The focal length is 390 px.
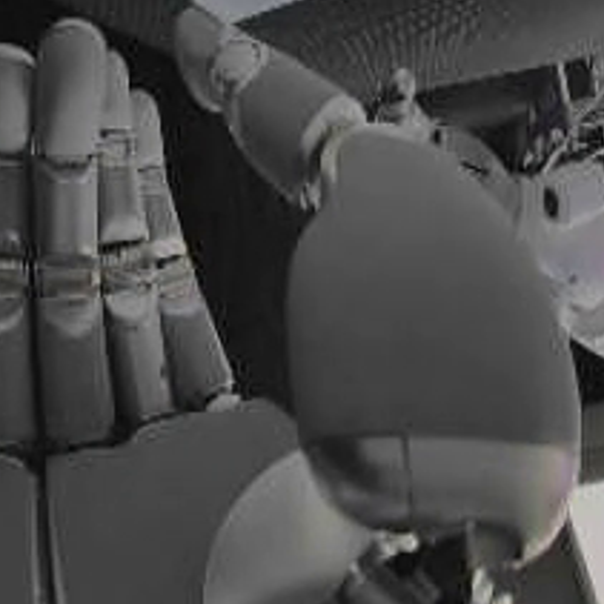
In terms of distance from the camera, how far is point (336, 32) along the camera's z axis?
0.323 metres

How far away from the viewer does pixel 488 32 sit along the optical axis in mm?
371

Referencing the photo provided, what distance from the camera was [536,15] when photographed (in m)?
0.332

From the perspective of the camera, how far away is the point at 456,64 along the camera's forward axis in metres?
0.478

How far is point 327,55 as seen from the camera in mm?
376

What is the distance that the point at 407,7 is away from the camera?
0.948 feet

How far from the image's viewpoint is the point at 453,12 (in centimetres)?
31.1
